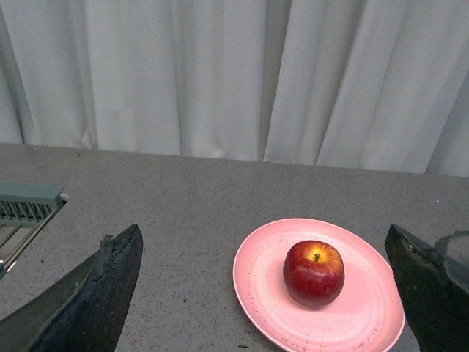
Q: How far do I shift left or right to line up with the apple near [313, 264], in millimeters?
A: From here, 87 mm to the right.
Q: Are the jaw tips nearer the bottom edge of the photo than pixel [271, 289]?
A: No.
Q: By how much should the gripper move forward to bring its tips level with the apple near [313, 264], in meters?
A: 0.18 m along the approach axis.
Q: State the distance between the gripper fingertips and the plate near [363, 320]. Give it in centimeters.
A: roughly 35 cm
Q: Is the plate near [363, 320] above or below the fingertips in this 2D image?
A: In the 2D image, the plate near [363, 320] is below the fingertips.
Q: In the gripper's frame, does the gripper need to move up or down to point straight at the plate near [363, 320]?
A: You'd move down.
